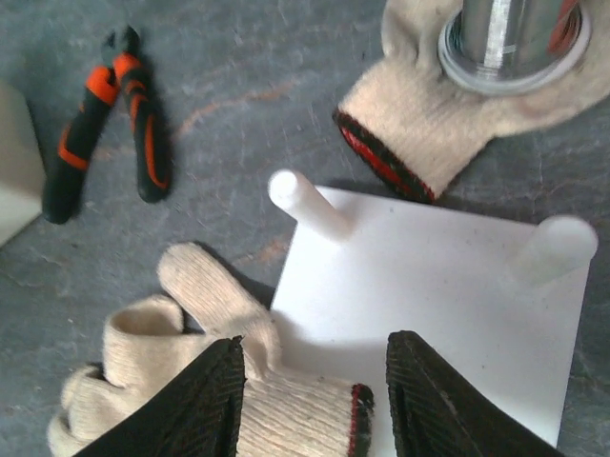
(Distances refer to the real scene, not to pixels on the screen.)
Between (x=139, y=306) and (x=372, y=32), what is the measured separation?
0.20 meters

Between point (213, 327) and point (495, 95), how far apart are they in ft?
0.58

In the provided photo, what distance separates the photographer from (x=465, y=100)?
0.554 feet

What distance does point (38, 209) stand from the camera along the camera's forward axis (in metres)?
0.28

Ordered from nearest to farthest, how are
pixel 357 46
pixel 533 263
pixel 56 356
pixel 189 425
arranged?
pixel 189 425 → pixel 533 263 → pixel 357 46 → pixel 56 356

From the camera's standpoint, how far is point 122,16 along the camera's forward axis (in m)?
0.30

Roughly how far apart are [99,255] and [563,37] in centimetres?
28.1

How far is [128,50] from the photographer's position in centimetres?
27.0

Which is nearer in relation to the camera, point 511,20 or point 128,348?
point 511,20

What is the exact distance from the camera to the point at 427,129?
17.0 cm

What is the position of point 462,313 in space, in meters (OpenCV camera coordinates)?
(0.064, 0.034, 0.146)

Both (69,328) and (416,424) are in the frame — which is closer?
(416,424)

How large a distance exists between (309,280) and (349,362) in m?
0.04

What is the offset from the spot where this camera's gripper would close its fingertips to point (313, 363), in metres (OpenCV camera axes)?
(0.004, 0.027, 0.067)

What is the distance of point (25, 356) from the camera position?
24.5 cm

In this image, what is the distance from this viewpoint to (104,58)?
0.28 metres

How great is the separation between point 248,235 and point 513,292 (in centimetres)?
13.1

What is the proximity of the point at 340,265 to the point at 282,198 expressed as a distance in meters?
0.06

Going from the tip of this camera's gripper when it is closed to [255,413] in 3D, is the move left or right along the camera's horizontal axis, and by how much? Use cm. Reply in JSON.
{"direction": "left", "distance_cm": 1.9}

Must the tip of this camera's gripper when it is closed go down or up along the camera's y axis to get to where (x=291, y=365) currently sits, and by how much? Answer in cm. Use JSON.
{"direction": "down", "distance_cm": 2.9}

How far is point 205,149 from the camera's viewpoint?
235mm

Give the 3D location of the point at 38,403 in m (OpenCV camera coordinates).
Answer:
(-0.166, 0.111, 0.231)

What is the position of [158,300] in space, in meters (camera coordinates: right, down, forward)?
(-0.082, 0.042, 0.211)

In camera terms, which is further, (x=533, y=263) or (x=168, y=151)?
(x=168, y=151)

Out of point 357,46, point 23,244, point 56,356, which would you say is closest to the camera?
point 357,46

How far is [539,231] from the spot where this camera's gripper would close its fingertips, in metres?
0.07

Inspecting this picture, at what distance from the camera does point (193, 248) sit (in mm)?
216
